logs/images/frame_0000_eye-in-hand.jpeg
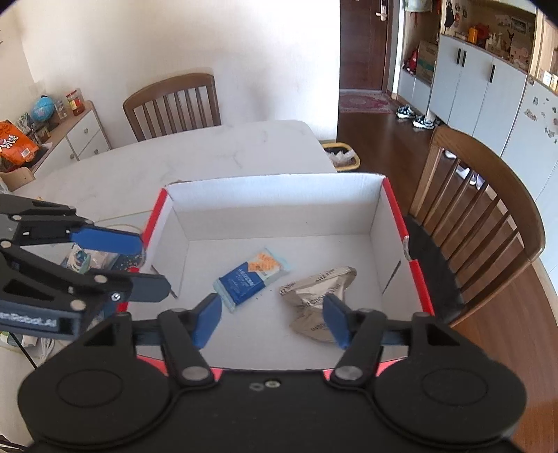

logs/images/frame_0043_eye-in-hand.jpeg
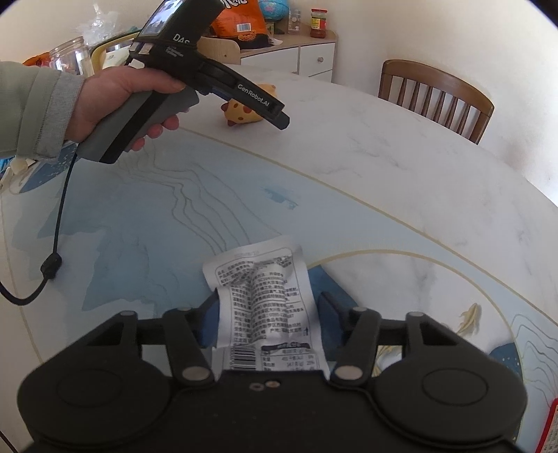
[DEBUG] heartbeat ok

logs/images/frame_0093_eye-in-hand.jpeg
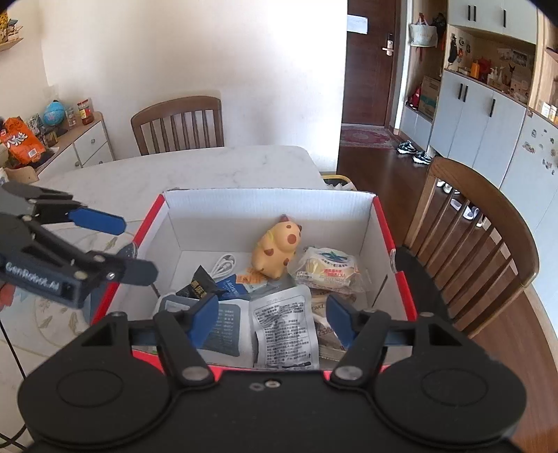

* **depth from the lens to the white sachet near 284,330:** 0.243 m.
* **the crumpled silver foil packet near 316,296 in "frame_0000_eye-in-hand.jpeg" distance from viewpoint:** 0.267 m.
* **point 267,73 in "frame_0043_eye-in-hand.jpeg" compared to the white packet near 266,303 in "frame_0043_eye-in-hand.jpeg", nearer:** The white packet near 266,303 in "frame_0043_eye-in-hand.jpeg".
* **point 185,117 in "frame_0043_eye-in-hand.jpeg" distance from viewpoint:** 0.347 m.
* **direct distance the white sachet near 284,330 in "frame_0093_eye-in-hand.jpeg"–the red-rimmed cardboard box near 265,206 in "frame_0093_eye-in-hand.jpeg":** 0.156 m.
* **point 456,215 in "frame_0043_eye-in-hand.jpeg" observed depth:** 0.224 m.
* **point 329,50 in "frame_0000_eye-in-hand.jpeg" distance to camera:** 0.973 m.
